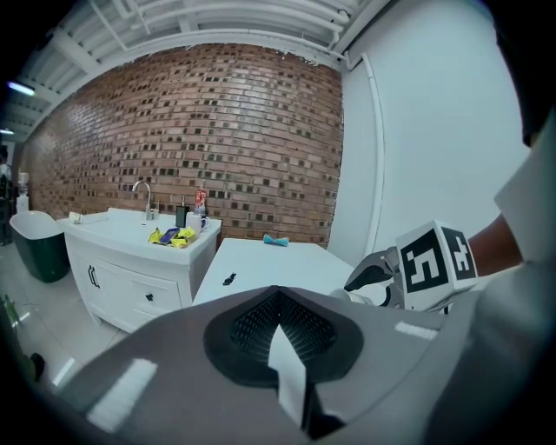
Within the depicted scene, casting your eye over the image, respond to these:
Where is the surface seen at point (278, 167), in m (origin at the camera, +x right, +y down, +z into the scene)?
(0.004, -0.376, 0.860)

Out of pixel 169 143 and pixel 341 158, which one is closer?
pixel 169 143

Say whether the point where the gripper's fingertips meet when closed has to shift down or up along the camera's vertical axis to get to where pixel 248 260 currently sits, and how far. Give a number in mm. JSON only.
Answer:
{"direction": "down", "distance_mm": 97}

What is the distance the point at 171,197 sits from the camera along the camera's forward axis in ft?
2.420

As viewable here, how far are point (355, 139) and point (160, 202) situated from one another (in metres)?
1.463

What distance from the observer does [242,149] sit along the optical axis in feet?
2.592

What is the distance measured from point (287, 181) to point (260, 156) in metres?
0.252

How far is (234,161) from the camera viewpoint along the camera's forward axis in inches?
31.24

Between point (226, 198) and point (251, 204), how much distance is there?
0.563 ft

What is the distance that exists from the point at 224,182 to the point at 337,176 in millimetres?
849

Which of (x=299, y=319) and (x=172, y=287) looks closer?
(x=299, y=319)

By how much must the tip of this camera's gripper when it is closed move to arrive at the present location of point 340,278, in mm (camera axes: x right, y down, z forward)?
(224, 155, 323)

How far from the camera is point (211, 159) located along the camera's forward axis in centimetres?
75.9

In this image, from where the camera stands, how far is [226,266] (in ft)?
1.373

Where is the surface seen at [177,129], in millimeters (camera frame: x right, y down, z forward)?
(-695, -640, 664)

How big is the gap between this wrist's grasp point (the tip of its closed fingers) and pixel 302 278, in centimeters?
34.4

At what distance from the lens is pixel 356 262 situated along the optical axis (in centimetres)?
71.9

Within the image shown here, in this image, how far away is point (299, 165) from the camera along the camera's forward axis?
888 millimetres

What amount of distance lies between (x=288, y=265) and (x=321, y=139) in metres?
0.950

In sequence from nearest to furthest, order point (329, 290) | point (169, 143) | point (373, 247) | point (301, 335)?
1. point (301, 335)
2. point (329, 290)
3. point (373, 247)
4. point (169, 143)

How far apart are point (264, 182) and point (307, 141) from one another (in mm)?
455

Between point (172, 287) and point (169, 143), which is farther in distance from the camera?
point (169, 143)

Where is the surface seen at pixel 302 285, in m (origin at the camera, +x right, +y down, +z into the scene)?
(0.076, 0.195, 0.374)

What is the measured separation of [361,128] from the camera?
0.712m

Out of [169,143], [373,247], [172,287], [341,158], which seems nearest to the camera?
[172,287]

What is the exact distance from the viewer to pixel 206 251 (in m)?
0.583

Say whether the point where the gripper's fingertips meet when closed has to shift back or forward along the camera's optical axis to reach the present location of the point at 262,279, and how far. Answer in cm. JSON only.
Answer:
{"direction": "forward", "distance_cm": 26.9}
